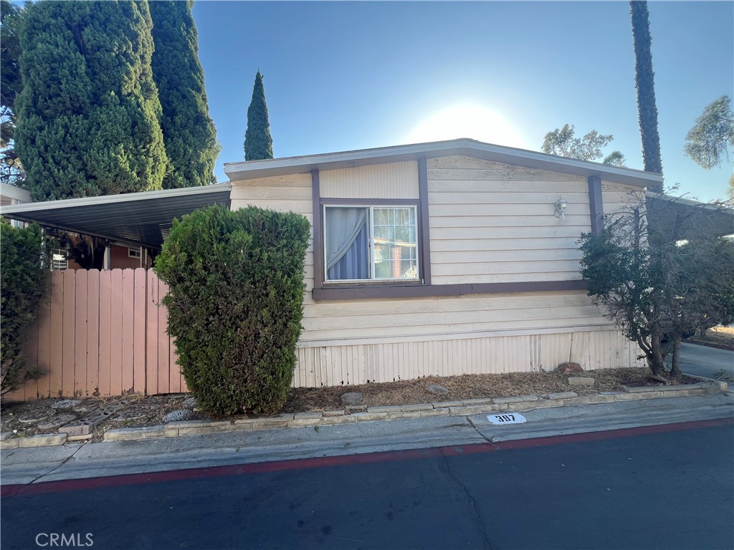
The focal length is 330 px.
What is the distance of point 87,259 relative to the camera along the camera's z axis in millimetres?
8766

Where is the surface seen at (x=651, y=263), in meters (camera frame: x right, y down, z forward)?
(4.23, -0.18, 4.88)

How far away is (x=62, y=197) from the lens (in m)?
7.95

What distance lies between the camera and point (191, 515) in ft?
8.44

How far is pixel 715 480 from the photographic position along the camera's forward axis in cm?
298

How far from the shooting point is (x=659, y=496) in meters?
2.76

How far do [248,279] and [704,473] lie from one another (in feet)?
16.3

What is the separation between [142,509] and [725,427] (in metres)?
6.32

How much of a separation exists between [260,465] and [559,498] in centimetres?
271

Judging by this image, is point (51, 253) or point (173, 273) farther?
point (51, 253)

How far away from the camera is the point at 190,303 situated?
12.4 ft

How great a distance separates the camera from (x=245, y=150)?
15516mm

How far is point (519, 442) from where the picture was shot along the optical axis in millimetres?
3662

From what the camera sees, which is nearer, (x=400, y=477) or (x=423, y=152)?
(x=400, y=477)

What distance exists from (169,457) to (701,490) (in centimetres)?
498

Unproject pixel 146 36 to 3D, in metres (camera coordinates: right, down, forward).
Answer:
(-6.66, -7.21, 9.94)

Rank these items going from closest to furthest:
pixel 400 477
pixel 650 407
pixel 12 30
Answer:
pixel 400 477 → pixel 650 407 → pixel 12 30

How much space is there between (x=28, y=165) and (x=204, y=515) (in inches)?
393

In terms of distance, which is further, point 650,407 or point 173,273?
point 650,407

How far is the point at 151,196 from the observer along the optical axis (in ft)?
17.5

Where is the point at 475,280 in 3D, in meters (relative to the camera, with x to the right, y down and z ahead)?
(1.86, 0.09, 5.62)

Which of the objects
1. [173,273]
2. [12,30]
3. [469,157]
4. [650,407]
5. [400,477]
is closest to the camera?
[400,477]

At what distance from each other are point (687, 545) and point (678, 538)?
0.19ft
